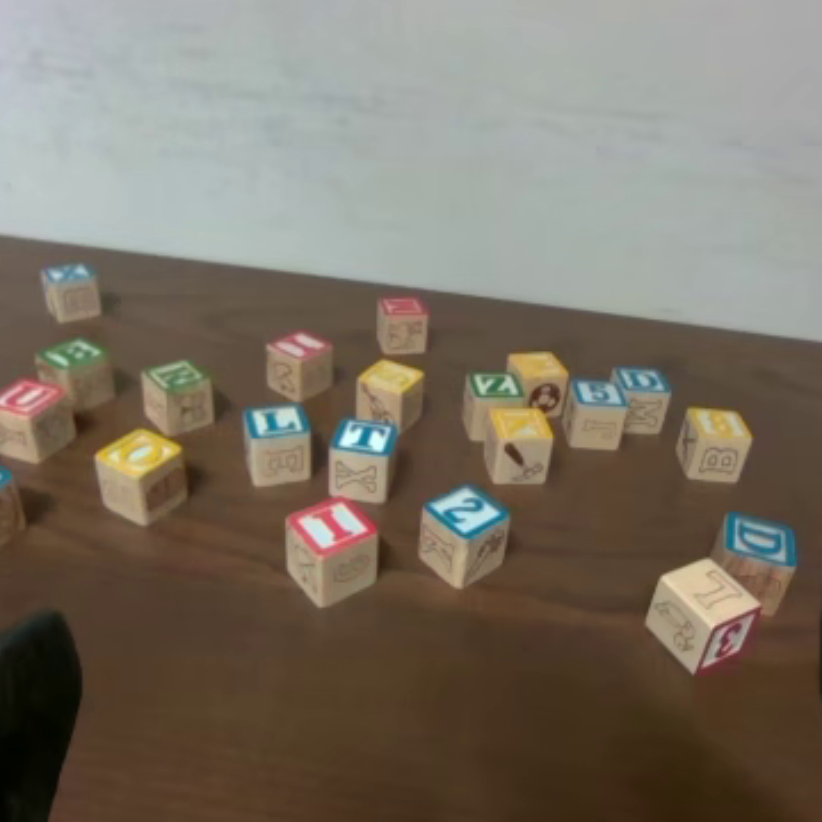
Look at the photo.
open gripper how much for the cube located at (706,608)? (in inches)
About 1.8 inches, judging by the image.
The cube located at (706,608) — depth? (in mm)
About 297 millimeters.
